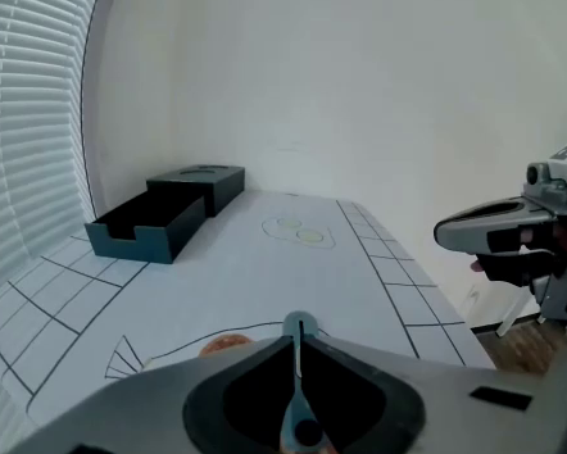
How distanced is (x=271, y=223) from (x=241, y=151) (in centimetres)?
27.0

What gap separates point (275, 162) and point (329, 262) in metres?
0.353

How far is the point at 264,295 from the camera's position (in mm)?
183

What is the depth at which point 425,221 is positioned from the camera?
21.11 inches

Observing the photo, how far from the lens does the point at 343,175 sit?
1.679ft

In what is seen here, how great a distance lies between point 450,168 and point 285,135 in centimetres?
50.7

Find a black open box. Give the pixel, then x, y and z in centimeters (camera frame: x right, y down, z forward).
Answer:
(162, 219), at (-22.3, -1.6, 32.6)

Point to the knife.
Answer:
[300,417]

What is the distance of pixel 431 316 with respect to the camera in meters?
0.166

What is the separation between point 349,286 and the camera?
0.680 ft

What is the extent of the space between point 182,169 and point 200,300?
14.50 inches

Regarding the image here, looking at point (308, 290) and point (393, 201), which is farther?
point (393, 201)

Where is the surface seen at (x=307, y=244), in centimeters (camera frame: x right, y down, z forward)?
(3.6, 2.6, 28.9)

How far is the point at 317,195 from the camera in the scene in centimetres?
53.8

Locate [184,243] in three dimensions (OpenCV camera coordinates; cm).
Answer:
(-13.2, 2.0, 24.2)

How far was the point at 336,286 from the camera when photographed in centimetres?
20.5

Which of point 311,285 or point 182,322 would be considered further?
point 311,285

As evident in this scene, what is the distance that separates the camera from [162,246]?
0.197 meters

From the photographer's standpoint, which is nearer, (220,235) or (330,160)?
(220,235)
